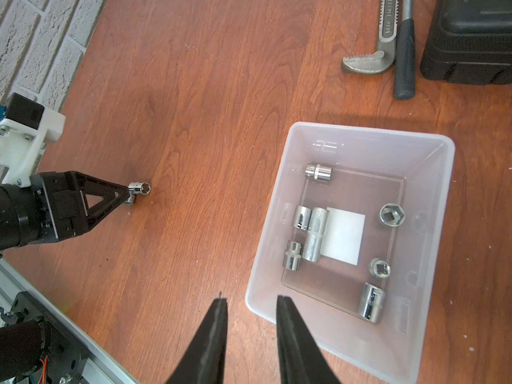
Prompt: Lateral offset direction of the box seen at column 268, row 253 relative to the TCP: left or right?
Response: right

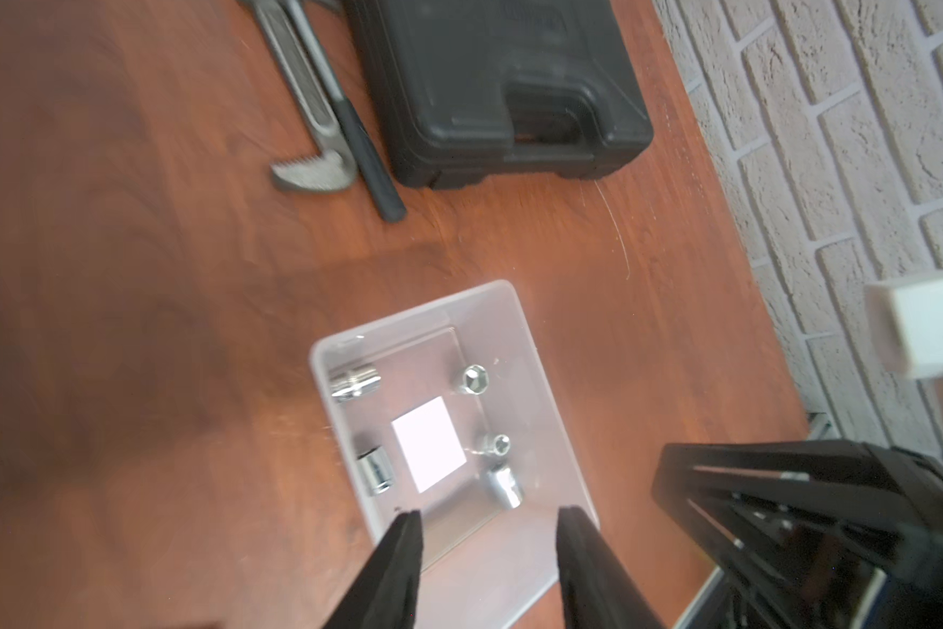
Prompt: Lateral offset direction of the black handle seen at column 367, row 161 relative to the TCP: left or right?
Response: left

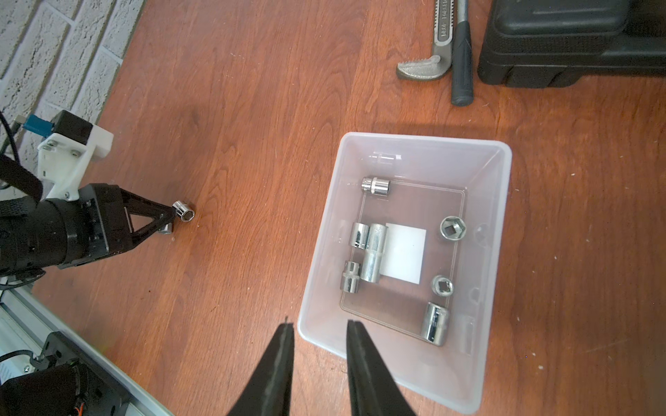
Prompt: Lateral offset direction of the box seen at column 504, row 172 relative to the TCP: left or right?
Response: right

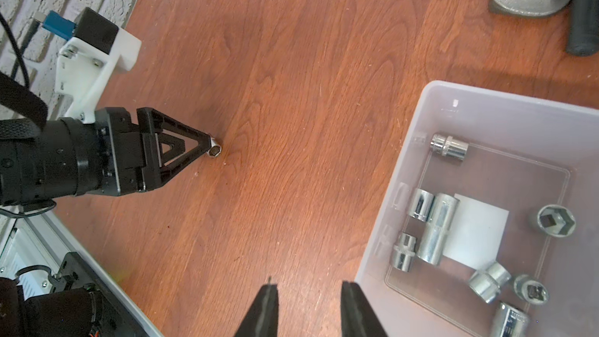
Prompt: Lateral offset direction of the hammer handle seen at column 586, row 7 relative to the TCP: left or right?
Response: right

